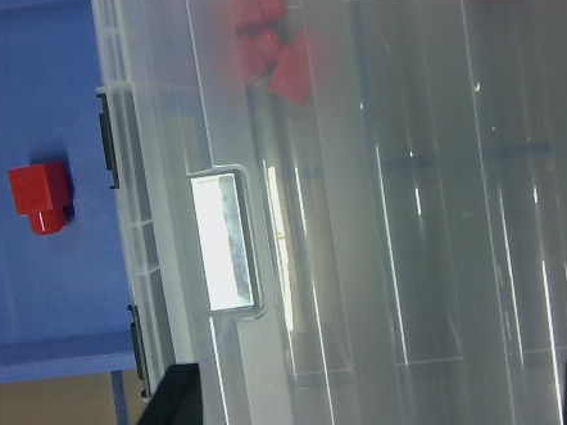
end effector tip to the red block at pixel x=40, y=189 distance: 16 inches
